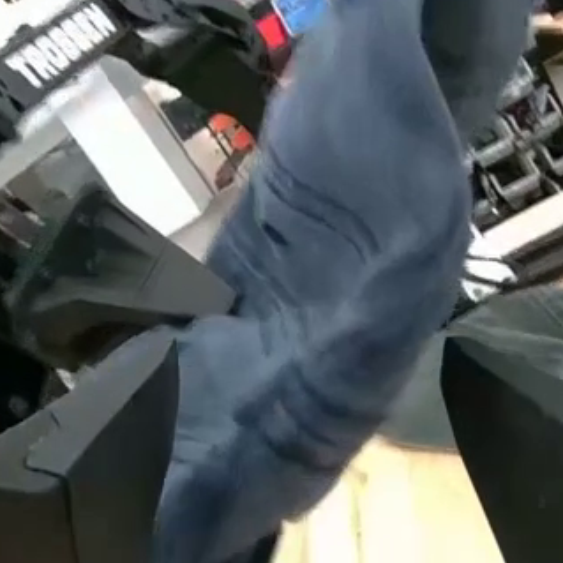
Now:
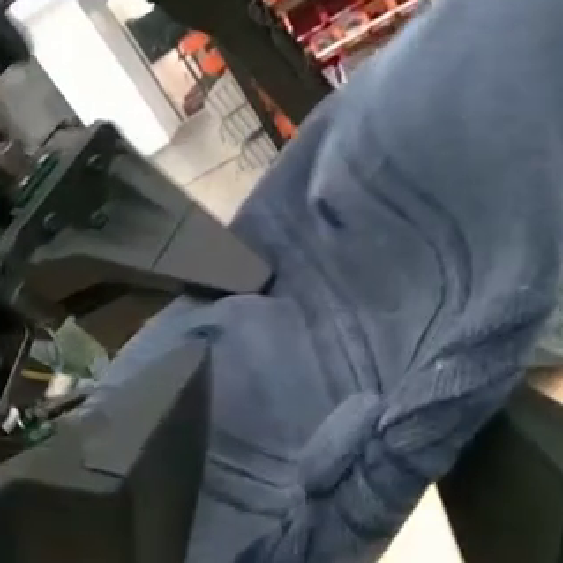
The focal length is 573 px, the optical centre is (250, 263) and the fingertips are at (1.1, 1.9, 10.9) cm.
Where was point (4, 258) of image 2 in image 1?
[13, 310]
